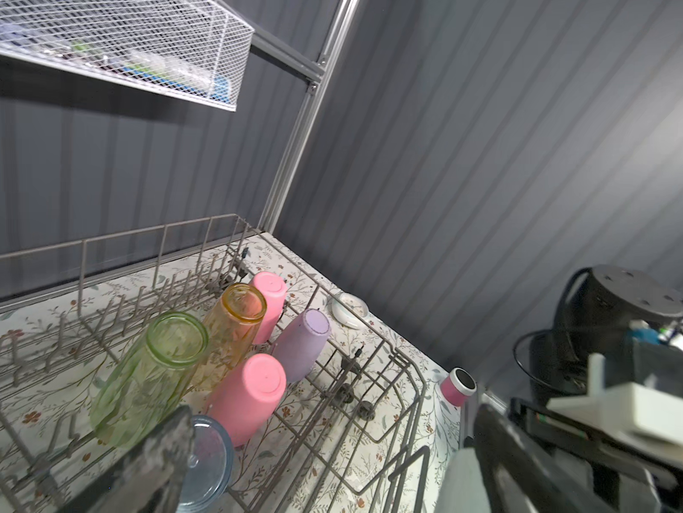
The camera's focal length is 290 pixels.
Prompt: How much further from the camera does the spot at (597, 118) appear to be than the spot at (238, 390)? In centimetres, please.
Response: around 25 cm

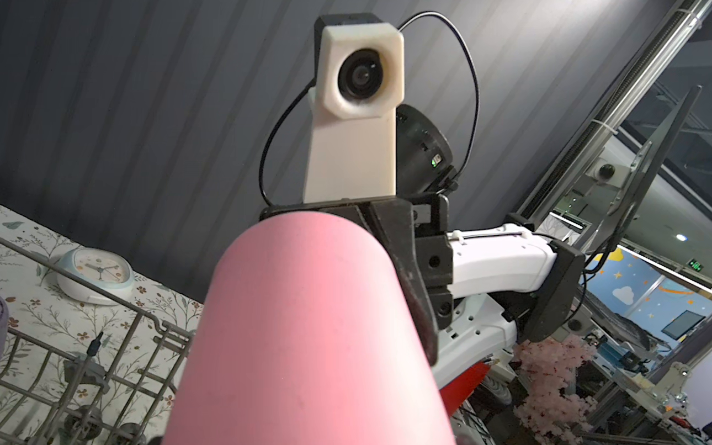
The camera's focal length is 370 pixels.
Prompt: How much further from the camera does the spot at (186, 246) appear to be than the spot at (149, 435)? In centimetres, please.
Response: around 27 cm

